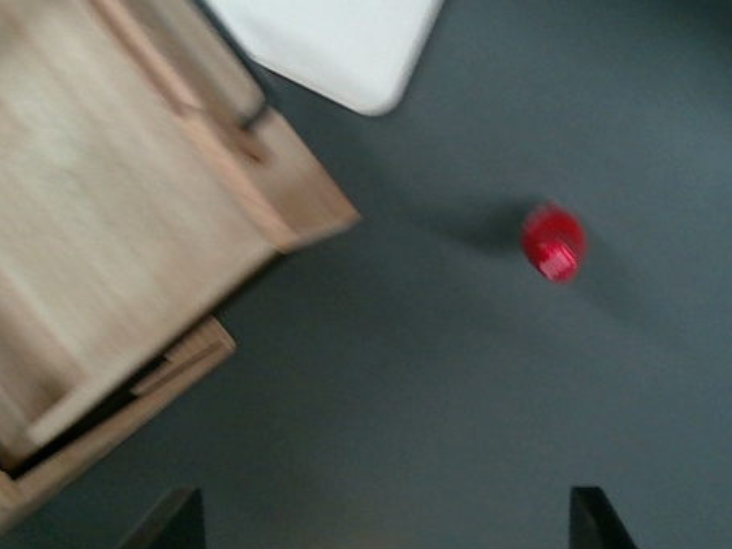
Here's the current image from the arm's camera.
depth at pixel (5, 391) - 47.7 centimeters
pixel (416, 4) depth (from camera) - 62.1 centimeters
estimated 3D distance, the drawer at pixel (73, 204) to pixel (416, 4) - 37.7 centimeters
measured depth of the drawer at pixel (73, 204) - 45.1 centimeters
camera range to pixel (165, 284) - 43.8 centimeters
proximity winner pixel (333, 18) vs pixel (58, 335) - Pixel (58, 335)
